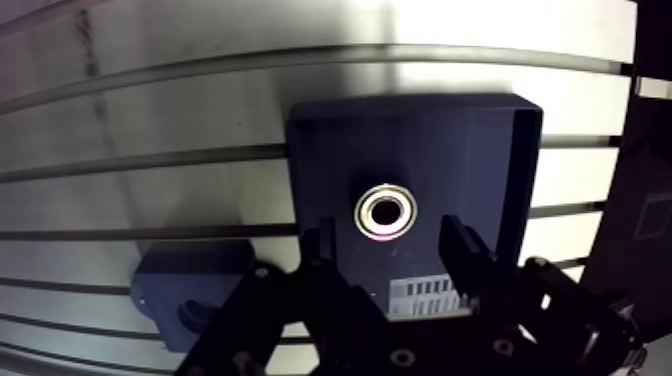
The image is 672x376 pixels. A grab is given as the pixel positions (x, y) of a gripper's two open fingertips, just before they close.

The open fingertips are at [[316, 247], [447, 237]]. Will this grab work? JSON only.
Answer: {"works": false, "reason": "slips"}

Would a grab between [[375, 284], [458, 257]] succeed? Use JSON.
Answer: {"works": false, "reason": "misses"}

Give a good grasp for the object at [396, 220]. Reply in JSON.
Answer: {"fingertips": [[336, 221], [430, 192]]}

